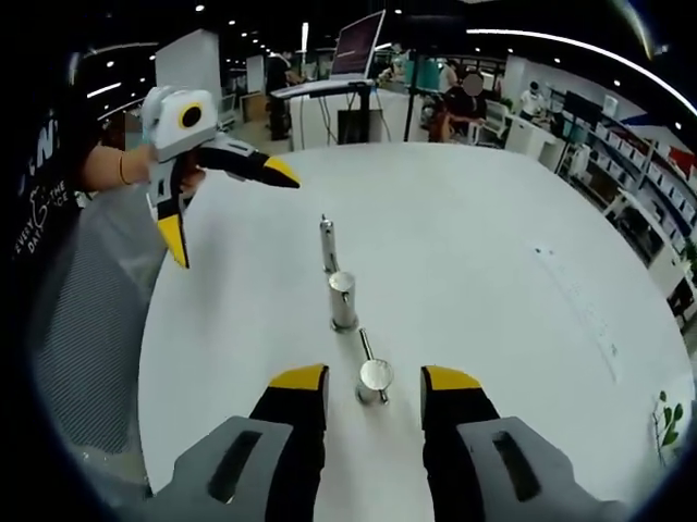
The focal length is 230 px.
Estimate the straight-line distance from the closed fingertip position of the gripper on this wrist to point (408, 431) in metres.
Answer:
0.083

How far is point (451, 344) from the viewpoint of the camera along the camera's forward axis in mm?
203

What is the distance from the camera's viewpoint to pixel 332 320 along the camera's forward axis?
21.3cm

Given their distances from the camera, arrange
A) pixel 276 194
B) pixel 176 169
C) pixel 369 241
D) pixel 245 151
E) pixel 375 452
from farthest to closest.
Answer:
pixel 276 194, pixel 369 241, pixel 245 151, pixel 176 169, pixel 375 452

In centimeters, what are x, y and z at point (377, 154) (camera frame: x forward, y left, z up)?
(51.6, -3.4, 26.9)

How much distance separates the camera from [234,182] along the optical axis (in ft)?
1.391

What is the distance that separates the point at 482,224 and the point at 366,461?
35.9 centimetres

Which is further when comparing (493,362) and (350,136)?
(350,136)

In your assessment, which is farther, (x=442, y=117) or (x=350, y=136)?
(x=350, y=136)

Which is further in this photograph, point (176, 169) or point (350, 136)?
point (350, 136)

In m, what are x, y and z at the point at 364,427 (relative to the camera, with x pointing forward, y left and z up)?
(0.151, -0.001, -0.130)

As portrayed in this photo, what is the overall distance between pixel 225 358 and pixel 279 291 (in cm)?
9.4

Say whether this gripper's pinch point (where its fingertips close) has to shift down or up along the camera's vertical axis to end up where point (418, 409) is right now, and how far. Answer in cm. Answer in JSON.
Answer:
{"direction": "down", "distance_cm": 5.9}

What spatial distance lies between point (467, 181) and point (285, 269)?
41.8 cm

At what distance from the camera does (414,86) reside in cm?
132.9

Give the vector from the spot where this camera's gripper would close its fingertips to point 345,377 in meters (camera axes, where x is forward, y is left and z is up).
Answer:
(0.056, 0.019, -0.035)

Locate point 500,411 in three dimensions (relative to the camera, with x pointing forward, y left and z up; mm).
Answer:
(152, -126, -134)

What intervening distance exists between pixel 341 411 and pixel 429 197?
35.4cm

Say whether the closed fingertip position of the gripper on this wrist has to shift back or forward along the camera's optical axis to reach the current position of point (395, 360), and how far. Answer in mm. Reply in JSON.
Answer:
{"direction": "forward", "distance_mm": 68}

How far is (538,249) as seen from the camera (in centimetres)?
30.6

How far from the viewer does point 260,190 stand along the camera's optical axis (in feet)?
1.287

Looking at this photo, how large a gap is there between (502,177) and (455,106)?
6.096 ft

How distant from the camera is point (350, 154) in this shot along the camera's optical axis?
0.511 m

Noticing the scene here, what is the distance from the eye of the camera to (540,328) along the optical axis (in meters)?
0.209

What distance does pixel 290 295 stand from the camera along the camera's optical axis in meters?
0.238

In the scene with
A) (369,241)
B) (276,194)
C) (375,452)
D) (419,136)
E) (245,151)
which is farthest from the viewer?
(419,136)

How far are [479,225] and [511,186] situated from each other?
0.257 meters
